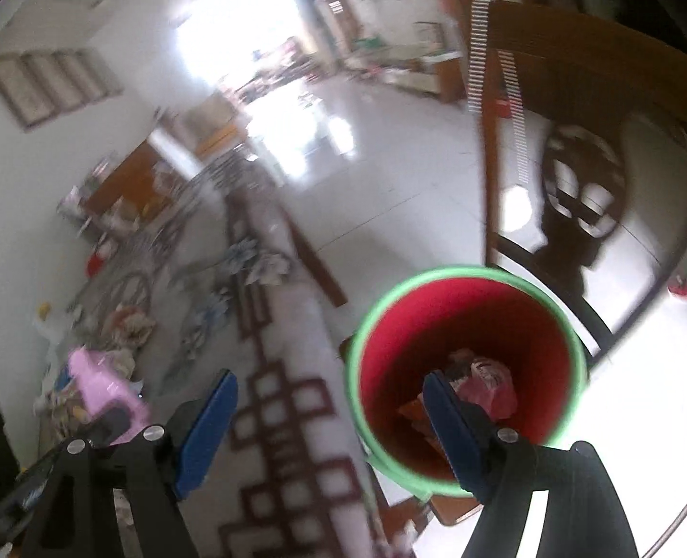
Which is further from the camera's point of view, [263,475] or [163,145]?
[163,145]

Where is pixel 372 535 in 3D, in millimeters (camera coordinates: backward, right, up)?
(-144, 22, -172)

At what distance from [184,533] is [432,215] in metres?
1.43

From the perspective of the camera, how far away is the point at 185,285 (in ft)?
1.31

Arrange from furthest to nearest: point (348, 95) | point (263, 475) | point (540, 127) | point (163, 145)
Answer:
point (348, 95)
point (540, 127)
point (163, 145)
point (263, 475)

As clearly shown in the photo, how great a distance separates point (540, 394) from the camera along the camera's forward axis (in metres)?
0.27

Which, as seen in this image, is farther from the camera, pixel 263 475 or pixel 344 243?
pixel 344 243

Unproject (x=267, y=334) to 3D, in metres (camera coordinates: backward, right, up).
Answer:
(-0.278, -0.074, -0.054)

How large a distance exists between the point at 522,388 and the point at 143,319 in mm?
531

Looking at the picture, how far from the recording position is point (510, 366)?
1.173 feet

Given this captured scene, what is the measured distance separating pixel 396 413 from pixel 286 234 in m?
0.30

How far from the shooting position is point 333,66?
3.97m

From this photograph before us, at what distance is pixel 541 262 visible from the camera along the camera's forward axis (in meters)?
0.45

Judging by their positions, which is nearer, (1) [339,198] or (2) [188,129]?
(1) [339,198]

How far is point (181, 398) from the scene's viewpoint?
0.893 feet

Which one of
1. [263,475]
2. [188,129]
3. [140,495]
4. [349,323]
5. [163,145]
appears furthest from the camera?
[188,129]

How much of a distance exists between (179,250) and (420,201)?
1.22 metres

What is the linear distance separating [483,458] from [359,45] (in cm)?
423.5

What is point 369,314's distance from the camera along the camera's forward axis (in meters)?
0.33

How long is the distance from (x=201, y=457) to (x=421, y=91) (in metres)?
2.87

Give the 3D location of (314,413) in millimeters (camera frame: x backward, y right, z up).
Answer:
(-211, -22, -103)

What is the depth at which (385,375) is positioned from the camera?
1.211ft

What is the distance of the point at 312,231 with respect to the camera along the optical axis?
5.267ft
